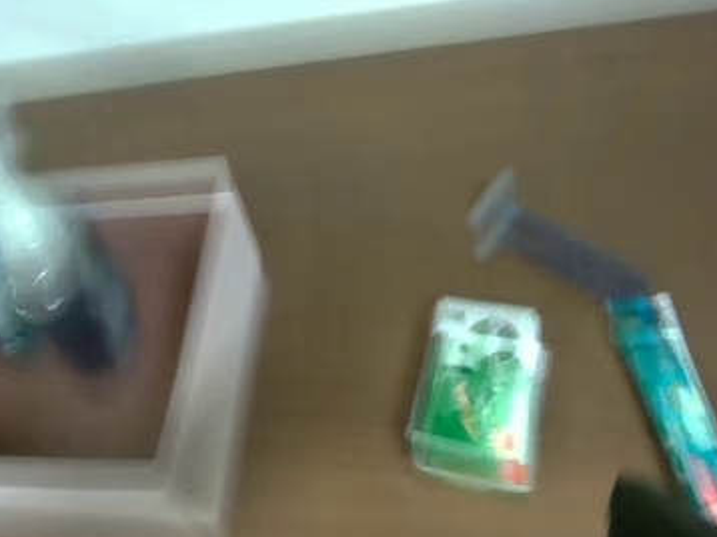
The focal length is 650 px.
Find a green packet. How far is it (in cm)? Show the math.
Pixel: (475, 417)
Edges: (467, 485), (486, 303)
Size in the image = sqrt((486 - 467)**2 + (485 - 303)**2) = 183 px
True size ~ 10.0 cm
Distance = focal length * true size / size in the image = 650 * 10.0 / 183 = 35.5 cm
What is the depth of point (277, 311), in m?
0.43
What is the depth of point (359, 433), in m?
0.37
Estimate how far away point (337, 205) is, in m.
0.48
